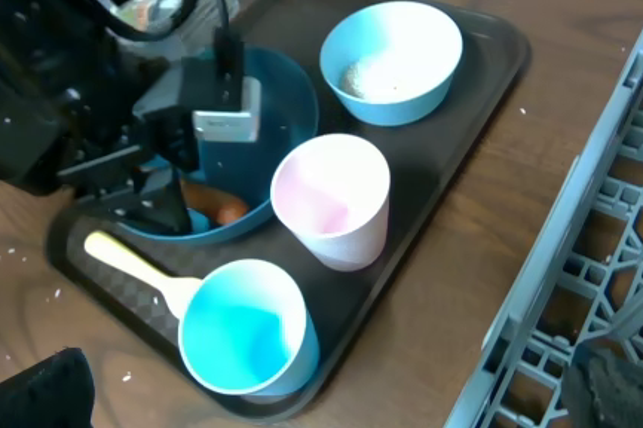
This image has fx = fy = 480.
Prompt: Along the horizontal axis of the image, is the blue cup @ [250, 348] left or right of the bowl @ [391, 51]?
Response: left

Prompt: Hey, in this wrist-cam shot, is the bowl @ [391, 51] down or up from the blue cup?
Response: up

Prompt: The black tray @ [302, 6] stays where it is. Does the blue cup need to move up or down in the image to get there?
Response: up

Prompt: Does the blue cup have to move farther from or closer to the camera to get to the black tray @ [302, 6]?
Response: farther

